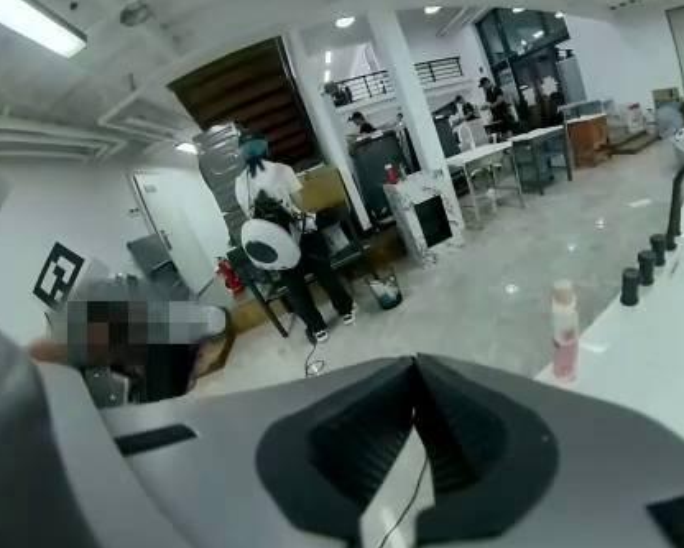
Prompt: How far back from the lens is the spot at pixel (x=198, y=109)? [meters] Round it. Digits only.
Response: 2.6

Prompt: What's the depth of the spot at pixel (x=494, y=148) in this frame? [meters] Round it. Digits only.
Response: 2.1

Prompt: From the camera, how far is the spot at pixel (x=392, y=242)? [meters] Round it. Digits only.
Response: 2.6

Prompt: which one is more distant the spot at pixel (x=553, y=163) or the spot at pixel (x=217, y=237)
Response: spot at pixel (x=217, y=237)

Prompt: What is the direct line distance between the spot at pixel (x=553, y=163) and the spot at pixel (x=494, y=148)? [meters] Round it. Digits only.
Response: 1.5

